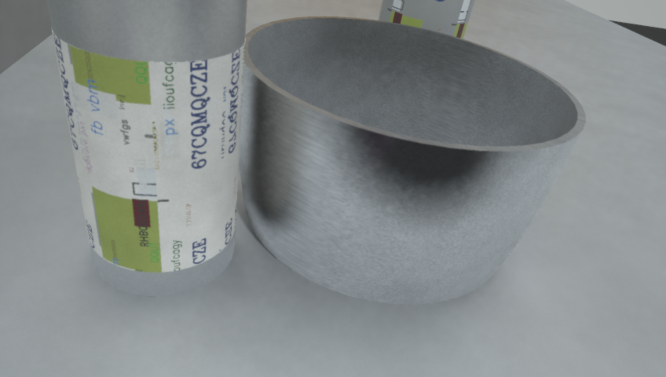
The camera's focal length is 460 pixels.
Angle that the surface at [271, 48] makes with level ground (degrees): 89
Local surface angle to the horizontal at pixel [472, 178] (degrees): 90
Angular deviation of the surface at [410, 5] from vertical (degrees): 0
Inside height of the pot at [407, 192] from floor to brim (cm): 8.8
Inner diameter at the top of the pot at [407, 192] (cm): 16.9
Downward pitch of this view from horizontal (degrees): 33
